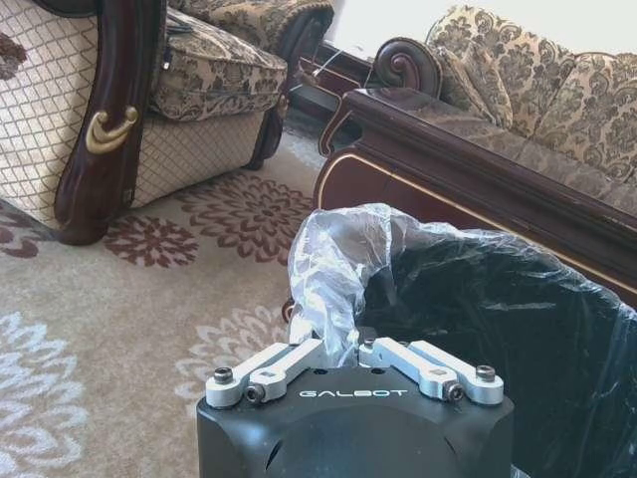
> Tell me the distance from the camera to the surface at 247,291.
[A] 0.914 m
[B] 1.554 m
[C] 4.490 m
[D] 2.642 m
A
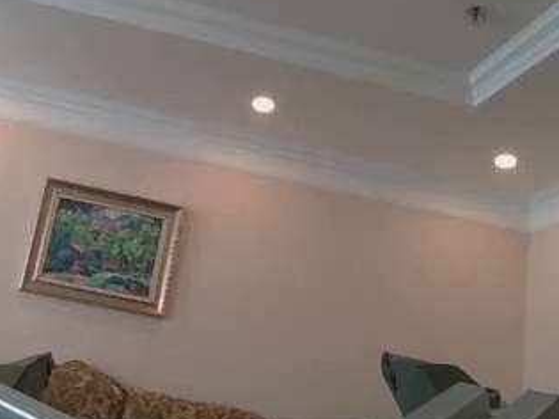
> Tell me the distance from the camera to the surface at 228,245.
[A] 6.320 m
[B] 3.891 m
B
